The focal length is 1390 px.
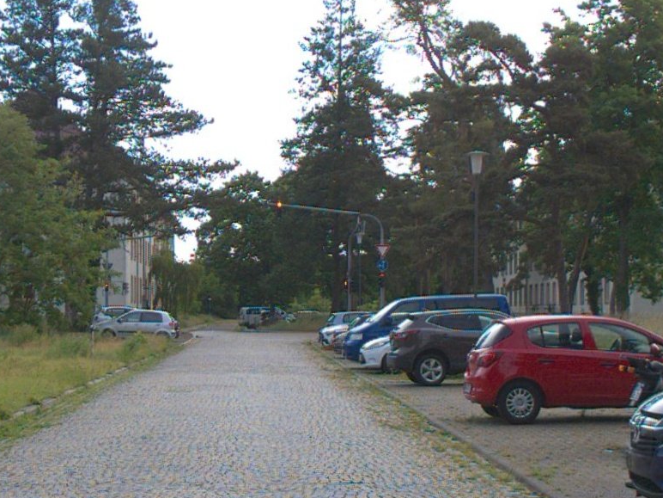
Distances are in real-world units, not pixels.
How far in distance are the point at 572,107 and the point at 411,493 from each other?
52665 mm

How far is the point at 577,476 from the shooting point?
44.2 feet

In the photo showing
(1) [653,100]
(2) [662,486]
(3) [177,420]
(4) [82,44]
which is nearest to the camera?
(2) [662,486]

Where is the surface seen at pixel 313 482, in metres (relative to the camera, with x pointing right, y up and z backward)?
(-0.16, -1.97, -12.26)

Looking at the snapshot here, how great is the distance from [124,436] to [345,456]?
360 centimetres

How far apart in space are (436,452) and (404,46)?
6388 centimetres

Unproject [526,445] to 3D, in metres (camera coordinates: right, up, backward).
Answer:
(2.24, -2.16, -16.29)

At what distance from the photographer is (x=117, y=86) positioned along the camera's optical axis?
3113 inches

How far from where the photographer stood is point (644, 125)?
72273 mm

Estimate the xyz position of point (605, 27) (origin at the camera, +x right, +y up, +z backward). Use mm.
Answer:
(14128, 10927, -75099)

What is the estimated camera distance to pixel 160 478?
41.1 feet

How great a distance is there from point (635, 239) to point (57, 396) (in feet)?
175

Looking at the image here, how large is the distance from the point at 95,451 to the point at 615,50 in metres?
64.3

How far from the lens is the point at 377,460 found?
14.0 m

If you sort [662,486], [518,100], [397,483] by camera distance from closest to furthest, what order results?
[662,486]
[397,483]
[518,100]

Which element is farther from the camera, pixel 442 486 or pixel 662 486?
pixel 442 486

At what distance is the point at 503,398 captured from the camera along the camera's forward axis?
65.6 ft

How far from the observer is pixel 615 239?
7638cm

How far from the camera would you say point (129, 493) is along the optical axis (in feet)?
37.3

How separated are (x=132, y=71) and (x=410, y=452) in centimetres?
6599

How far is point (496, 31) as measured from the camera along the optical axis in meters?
64.7

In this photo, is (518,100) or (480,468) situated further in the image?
(518,100)

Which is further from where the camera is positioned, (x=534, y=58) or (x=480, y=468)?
(x=534, y=58)
